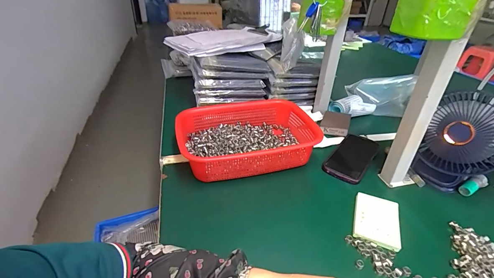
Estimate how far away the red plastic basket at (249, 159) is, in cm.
56.9
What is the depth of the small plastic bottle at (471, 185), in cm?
50.3
